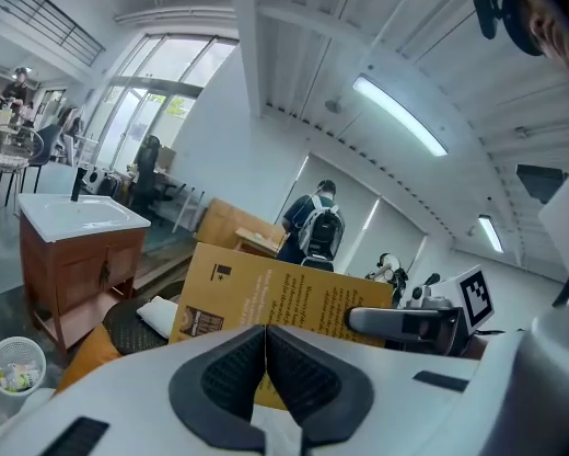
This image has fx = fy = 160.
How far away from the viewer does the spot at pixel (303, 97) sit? 232.4 cm
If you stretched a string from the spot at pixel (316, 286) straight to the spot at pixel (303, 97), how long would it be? 306.2 cm
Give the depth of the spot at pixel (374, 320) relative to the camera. 13.7 cm
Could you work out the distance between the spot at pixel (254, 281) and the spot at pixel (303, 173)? 324.4 cm
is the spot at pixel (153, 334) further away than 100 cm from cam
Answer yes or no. no
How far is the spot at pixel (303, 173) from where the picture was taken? 317.8 cm
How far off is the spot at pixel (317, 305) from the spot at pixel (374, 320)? 5.8 cm
